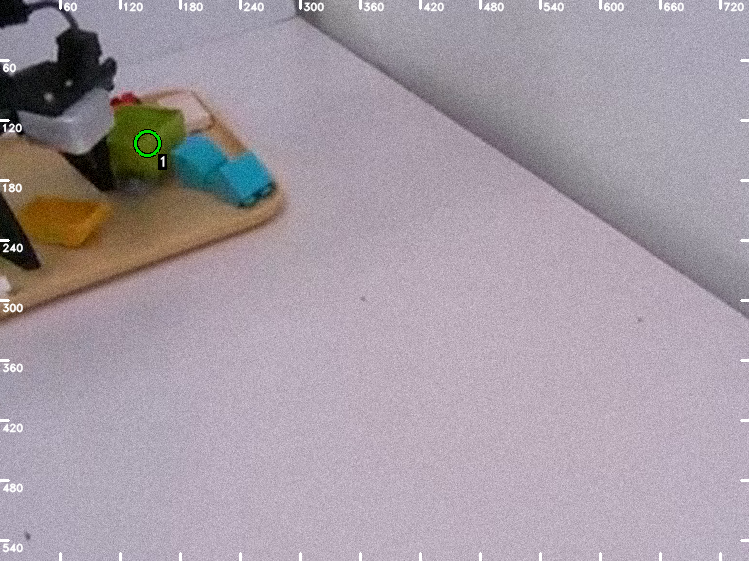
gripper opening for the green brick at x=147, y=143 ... 5.2 centimetres
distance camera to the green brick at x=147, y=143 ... 58.2 centimetres
